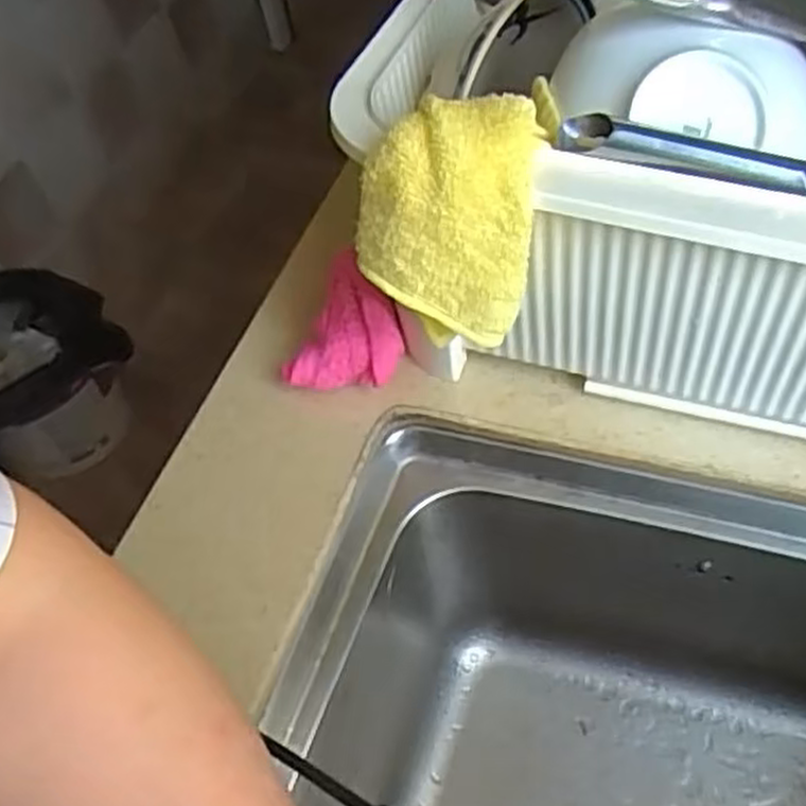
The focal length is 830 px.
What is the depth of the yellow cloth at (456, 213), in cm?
39.7
